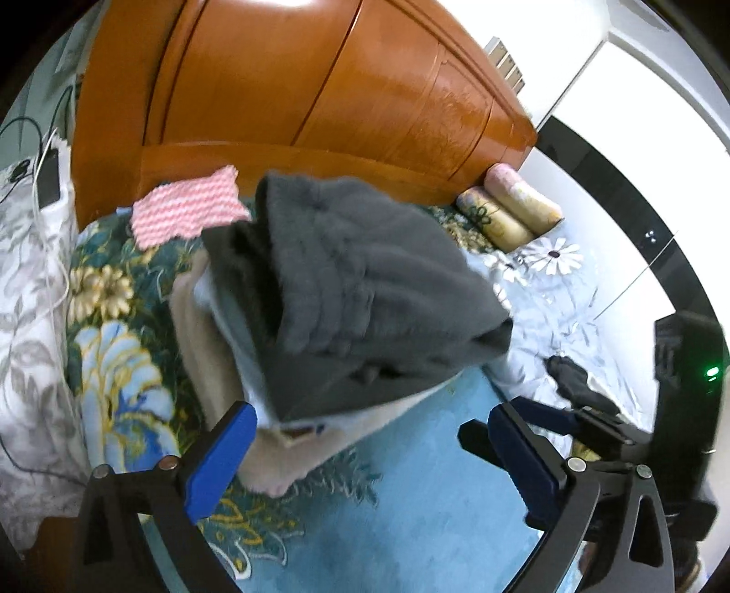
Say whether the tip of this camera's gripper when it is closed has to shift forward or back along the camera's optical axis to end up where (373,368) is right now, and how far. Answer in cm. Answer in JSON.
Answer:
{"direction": "forward", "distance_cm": 4.0}

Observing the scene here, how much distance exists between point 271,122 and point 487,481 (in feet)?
2.26

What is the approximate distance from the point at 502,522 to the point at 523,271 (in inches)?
26.61

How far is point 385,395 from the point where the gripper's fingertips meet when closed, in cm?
5.7

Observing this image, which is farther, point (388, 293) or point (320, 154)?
point (320, 154)

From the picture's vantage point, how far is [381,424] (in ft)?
0.82

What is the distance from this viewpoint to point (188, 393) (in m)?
0.23

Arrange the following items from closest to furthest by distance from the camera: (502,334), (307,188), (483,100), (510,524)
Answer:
(307,188), (502,334), (510,524), (483,100)

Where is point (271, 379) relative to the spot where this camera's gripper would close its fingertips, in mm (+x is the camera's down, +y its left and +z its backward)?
(-1, 51, -9)

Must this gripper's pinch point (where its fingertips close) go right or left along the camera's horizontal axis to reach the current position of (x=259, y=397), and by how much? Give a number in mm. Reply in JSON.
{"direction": "left", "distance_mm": 63}

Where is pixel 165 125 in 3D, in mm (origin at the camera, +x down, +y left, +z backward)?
(-288, 305, -260)

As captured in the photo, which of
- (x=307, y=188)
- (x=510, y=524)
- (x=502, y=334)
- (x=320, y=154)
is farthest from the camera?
(x=320, y=154)

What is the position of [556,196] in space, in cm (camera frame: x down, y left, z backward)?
(-72.7, -114.8, -129.7)

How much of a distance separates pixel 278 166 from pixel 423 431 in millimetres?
529

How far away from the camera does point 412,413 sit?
37.3 cm

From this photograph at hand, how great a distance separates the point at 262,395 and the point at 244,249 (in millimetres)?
87

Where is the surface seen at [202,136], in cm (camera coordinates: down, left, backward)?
(-29.0, 26.6, -32.0)

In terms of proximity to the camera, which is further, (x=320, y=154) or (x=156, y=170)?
(x=320, y=154)

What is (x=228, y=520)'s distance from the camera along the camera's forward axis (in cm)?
17.7

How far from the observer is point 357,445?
30.3cm

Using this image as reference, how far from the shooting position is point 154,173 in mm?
308

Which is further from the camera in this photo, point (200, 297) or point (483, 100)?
point (483, 100)

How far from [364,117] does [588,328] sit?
4.330 ft

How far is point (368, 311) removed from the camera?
5.14 inches

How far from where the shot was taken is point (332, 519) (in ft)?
0.76

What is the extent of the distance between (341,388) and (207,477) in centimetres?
10.3

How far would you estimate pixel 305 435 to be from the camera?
0.17m
